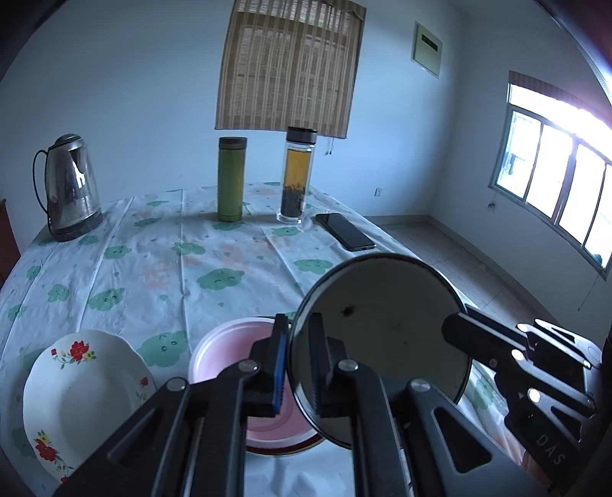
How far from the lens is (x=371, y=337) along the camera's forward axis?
0.474 feet

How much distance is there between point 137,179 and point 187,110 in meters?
0.632

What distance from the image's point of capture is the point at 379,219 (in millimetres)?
2684

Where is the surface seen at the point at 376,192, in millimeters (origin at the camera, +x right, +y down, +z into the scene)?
(865, -778, 2447)

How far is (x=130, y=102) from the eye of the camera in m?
1.011

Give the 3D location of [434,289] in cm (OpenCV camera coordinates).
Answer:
(8.1, 1.7, 12.3)

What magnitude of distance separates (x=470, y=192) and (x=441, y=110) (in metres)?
1.154

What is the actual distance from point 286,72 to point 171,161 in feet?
3.721

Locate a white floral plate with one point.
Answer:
[80,393]

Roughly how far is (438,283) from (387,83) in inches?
99.58

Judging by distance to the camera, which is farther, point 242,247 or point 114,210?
point 114,210

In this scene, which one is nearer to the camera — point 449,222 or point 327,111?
point 327,111

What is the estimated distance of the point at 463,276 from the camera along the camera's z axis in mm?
2031

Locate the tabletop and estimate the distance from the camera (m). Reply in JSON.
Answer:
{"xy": [161, 267], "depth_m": 0.336}

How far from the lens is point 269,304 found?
31.4 centimetres

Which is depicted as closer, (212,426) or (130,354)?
(212,426)

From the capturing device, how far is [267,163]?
180.7 centimetres

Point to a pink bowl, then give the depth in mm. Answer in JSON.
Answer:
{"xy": [226, 355], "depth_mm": 188}

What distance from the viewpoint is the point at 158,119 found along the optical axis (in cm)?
120.1

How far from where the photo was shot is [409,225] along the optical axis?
290.3 centimetres
